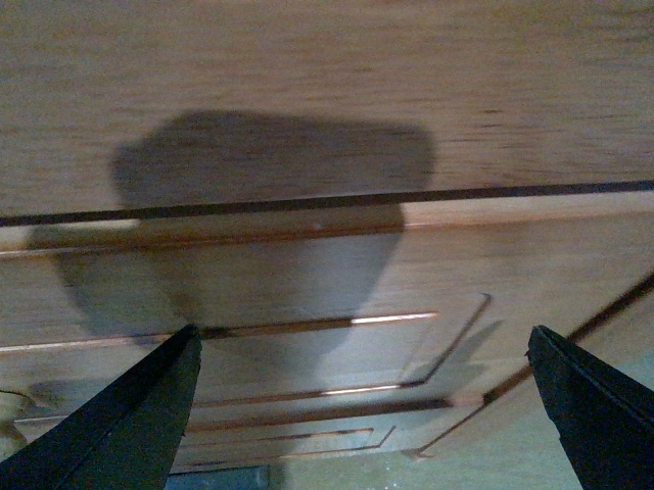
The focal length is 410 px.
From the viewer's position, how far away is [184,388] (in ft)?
0.294

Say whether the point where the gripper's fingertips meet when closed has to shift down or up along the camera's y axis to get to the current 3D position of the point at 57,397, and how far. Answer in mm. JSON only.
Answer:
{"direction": "down", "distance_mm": 26}

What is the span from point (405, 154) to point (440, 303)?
0.163 feet

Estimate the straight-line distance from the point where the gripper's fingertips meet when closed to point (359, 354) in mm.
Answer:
31

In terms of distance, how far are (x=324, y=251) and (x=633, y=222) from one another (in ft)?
0.211

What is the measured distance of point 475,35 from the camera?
0.180ft

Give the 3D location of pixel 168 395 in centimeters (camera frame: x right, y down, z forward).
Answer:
(-3.3, 3.0, 8.3)

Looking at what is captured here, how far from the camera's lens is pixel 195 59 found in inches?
2.11

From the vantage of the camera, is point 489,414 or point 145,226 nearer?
point 145,226

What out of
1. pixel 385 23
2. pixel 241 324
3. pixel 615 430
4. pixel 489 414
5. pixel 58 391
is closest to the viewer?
pixel 385 23

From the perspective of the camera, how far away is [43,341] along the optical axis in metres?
0.100

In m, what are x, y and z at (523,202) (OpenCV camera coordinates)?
(0.037, -0.009, 0.076)

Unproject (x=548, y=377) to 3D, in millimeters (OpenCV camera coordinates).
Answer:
(50, 29, 92)

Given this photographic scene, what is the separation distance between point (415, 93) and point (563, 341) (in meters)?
0.065

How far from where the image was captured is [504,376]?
175 mm

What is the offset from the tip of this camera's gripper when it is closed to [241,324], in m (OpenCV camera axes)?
(-0.030, -0.004, 0.003)

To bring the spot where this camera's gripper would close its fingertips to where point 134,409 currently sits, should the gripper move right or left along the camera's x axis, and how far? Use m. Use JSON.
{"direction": "left", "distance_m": 0.042}

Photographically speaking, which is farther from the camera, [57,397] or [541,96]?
[57,397]

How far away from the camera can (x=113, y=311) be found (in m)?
0.091

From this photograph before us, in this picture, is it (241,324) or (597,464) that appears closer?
(597,464)

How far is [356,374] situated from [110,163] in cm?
11.2

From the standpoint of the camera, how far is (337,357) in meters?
0.130

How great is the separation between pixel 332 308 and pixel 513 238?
44mm

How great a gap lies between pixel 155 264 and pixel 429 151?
0.178ft

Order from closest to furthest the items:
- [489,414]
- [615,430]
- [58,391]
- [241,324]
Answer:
[615,430] < [241,324] < [58,391] < [489,414]

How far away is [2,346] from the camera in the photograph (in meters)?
0.099

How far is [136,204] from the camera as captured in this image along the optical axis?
6.8cm
